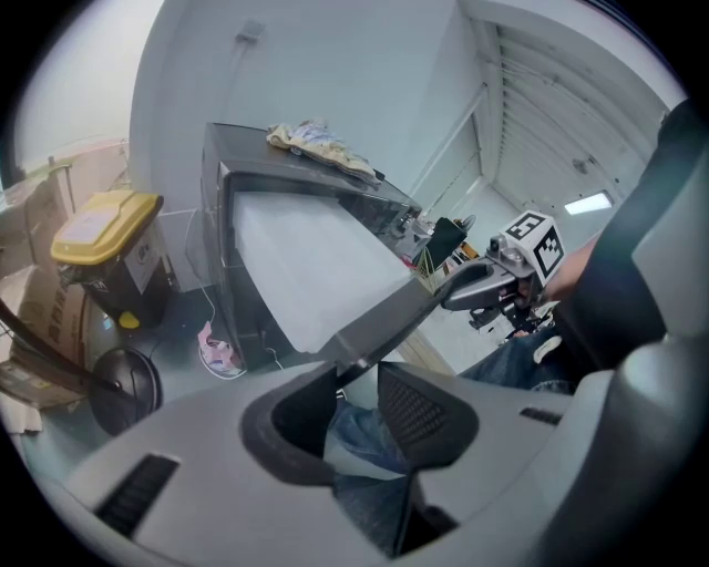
Input: how far apart the point at (432, 204) and the point at (377, 222)
a. 1.5 meters
b. 2.3 meters
c. 3.5 meters
Output: c. 3.5 meters
Input: How far into the scene is the point at (377, 222), counting from the camera?
a. 0.8 meters
b. 1.8 meters
c. 0.4 meters
d. 0.2 meters
Output: c. 0.4 meters
Input: Is the point at (428, 191) more than 4 meters from where the picture was taken?
a. Yes
b. No
Output: b. No
Input: Need to know if the point at (386, 148) is further from the camera than the point at (219, 168).
a. No
b. Yes
Output: b. Yes
Input: Any idea how far the point at (219, 168) is from the point at (414, 165)?
a. 1.2 meters
b. 1.9 meters
Output: b. 1.9 meters
